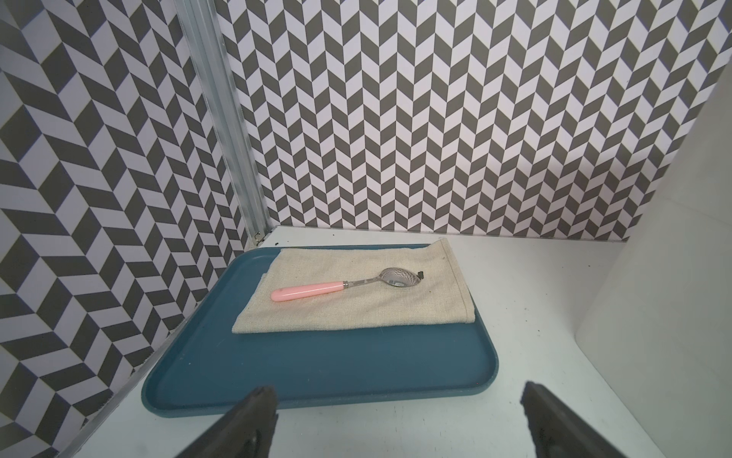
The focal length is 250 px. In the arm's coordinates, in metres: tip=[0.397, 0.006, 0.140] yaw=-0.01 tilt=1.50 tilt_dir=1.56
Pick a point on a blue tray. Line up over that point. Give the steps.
Blue tray: pixel (324, 368)
Going straight down, the gripper lands: below the image
Gap right in the image ≈ -0.059 m
Gap up in the image ≈ 0.096 m
Image right, in the arm's axes = (cos(yaw), sin(yaw)) = (cos(-0.01), sin(-0.01)) = (1.000, -0.010)
Image up, in the arm's axes = (-sin(yaw), cos(yaw)) = (0.010, 1.000)
Move = gap right × image right + gap up × image up = -0.059 × (1.000, -0.010) + 0.096 × (0.010, 1.000) = (-0.058, 0.097) m
New position = tip + move = (0.397, 0.006) + (-0.058, 0.097) = (0.339, 0.103) m
Length of the move = √((-0.058)² + 0.097²) = 0.113 m
Lined up before the move (within 0.02 m)? 0.113 ≥ 0.02, so no
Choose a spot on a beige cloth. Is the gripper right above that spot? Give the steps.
Beige cloth: pixel (433, 302)
Going straight down, the gripper lands: below the image
Gap right in the image ≈ 0.054 m
Gap up in the image ≈ 0.165 m
Image right, in the arm's axes = (cos(yaw), sin(yaw)) = (cos(-0.01), sin(-0.01)) = (1.000, -0.010)
Image up, in the arm's axes = (-sin(yaw), cos(yaw)) = (0.010, 1.000)
Move = gap right × image right + gap up × image up = 0.054 × (1.000, -0.010) + 0.165 × (0.010, 1.000) = (0.056, 0.164) m
New position = tip + move = (0.397, 0.006) + (0.056, 0.164) = (0.453, 0.170) m
Length of the move = √(0.056² + 0.164²) = 0.173 m
Lined up (within 0.02 m)? 0.173 ≥ 0.02, so no
